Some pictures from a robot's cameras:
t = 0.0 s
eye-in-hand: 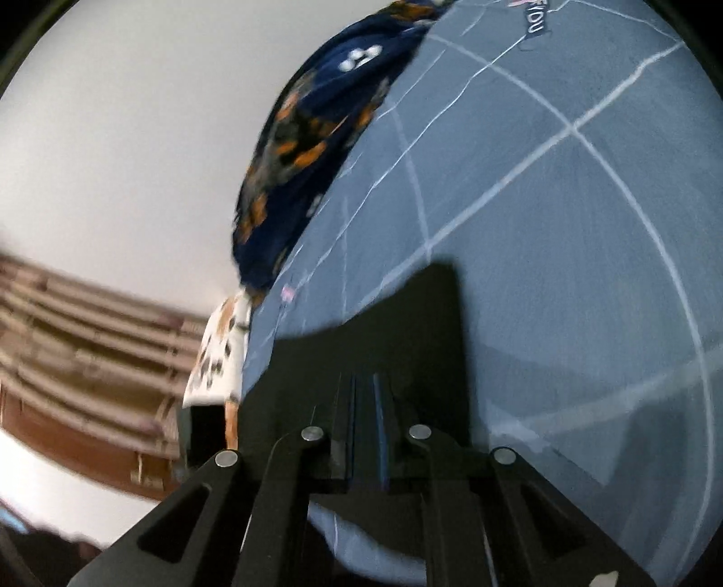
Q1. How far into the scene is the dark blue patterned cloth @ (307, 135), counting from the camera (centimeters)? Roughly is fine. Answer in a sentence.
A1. That's 38 centimeters.

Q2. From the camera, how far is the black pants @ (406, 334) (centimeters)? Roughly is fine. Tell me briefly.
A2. About 17 centimeters from the camera.

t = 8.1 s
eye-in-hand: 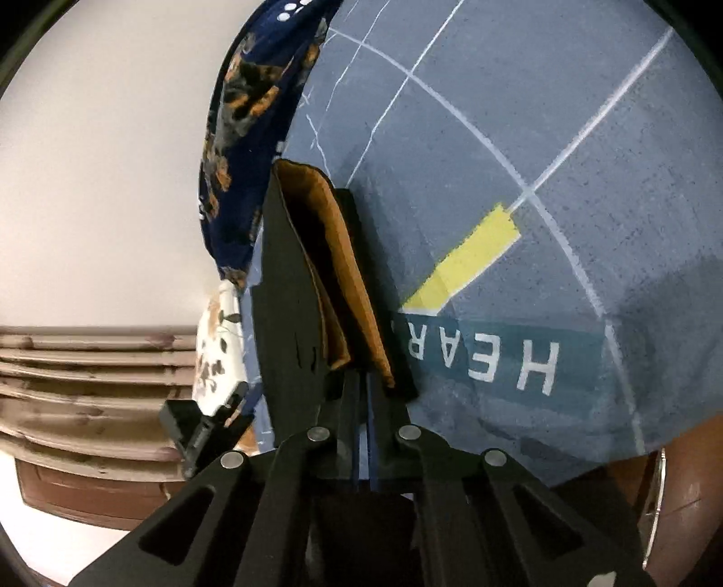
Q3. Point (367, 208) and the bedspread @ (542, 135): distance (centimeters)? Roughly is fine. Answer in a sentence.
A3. They're about 13 centimeters apart.

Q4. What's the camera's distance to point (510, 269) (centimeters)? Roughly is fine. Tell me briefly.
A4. About 9 centimeters.

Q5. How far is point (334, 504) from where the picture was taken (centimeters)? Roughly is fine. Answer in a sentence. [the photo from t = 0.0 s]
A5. The camera is 19 centimeters from point (334, 504).

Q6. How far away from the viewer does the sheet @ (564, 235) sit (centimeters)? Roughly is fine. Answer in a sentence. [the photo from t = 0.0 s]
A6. I'd estimate 9 centimeters.

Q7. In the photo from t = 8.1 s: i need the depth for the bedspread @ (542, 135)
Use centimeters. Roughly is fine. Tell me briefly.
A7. Looks like 7 centimeters.

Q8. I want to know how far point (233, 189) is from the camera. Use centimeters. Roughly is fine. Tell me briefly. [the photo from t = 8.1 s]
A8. Estimated at 47 centimeters.

